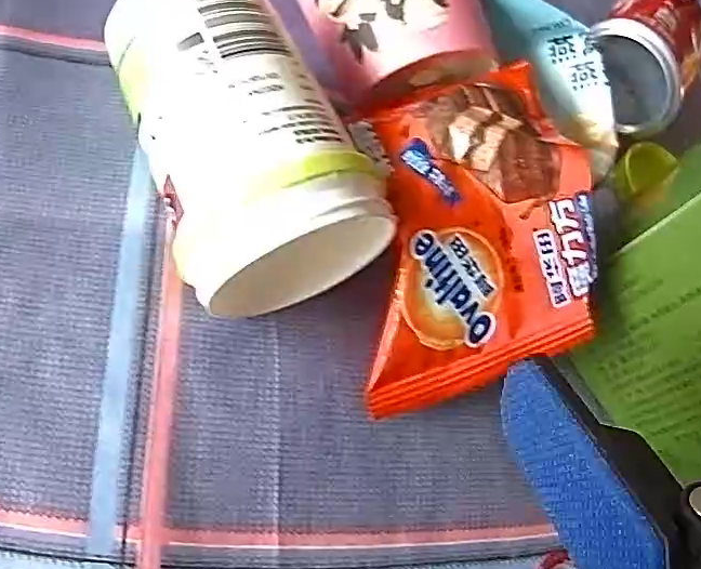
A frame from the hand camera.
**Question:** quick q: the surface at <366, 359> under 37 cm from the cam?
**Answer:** Yes.

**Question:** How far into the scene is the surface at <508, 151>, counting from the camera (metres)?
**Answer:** Approximately 0.174 m.

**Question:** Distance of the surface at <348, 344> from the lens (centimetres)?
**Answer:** The surface at <348, 344> sits about 19.2 cm away.

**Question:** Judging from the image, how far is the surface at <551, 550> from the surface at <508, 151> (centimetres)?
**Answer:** Around 12.4 cm, point to point.

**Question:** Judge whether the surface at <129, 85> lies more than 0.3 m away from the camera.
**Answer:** No.

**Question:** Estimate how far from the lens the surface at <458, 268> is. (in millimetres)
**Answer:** The camera is 175 mm from the surface at <458, 268>.

